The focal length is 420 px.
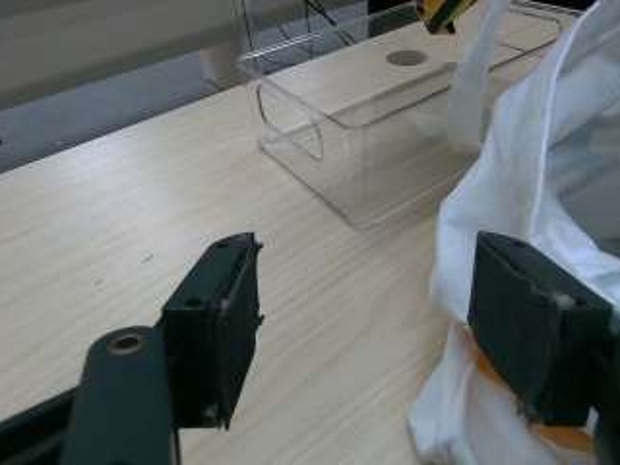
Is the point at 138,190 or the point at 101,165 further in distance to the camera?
the point at 101,165

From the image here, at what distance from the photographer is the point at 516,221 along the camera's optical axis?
0.489ft

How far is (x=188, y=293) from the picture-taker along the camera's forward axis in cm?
7.6

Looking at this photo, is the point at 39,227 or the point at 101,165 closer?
the point at 39,227

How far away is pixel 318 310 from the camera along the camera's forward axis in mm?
239

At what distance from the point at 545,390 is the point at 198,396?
60mm

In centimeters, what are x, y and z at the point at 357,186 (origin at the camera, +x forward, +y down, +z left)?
(26.5, -2.9, -3.0)

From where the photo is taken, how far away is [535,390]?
71 mm

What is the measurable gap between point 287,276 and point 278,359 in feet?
0.187

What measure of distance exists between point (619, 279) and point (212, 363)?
10.0 cm

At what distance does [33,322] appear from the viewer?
0.257 m

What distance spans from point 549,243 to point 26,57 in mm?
1486

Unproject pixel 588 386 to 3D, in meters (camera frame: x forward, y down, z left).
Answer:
(0.068, 0.026, -0.047)

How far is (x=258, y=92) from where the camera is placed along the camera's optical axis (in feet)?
1.046

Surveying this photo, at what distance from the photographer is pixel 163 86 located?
2021 millimetres

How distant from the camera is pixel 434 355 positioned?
21.1 centimetres

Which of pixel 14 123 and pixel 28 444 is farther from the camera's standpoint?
pixel 14 123
